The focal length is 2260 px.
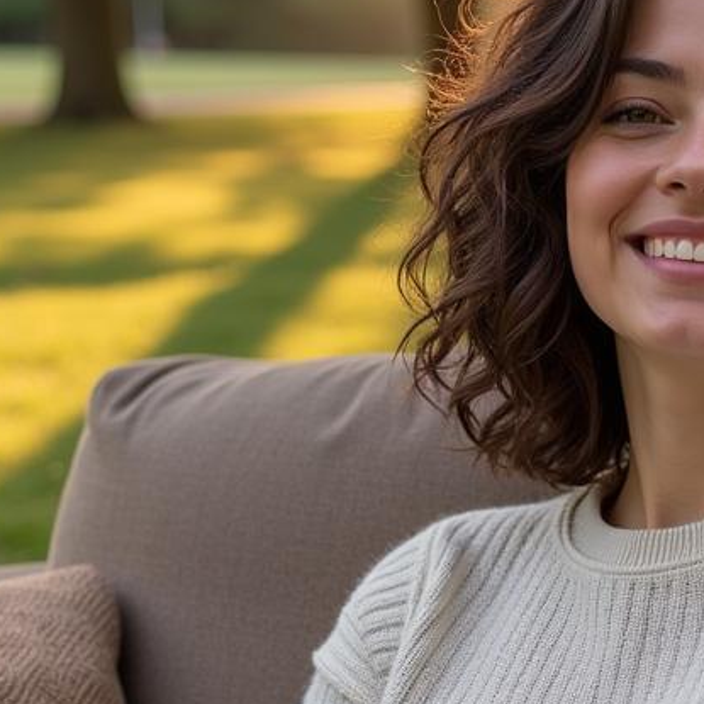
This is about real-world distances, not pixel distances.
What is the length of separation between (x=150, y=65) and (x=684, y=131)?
47.5 meters

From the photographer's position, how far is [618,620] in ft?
7.52

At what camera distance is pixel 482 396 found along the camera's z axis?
2.89 meters

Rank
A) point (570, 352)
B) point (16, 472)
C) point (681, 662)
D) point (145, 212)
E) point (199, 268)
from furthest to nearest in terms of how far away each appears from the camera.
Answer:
point (145, 212)
point (199, 268)
point (16, 472)
point (570, 352)
point (681, 662)

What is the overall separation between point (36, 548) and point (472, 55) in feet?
9.74

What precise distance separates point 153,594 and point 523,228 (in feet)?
2.89

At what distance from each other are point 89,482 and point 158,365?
21cm

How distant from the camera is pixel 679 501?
2384mm

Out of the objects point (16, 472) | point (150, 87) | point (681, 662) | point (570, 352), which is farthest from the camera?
point (150, 87)

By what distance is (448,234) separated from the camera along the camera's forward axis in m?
2.69

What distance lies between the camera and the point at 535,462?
8.67ft

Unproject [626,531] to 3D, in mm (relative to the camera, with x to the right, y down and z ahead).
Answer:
(292, 191, 2381)

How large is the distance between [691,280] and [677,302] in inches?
1.0

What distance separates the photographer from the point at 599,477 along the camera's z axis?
2.58 meters

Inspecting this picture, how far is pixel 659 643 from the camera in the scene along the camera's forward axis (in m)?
2.24

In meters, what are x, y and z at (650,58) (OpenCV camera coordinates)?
(0.31, -0.30, 2.33)

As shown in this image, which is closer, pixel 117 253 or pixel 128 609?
pixel 128 609

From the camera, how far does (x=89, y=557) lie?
3.24 m

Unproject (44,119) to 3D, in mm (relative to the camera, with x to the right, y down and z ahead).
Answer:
(-2903, -2194, 21845)

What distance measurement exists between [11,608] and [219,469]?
341 mm

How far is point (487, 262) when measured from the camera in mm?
2583

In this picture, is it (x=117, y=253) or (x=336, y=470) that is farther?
(x=117, y=253)

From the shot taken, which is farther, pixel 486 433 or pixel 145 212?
pixel 145 212
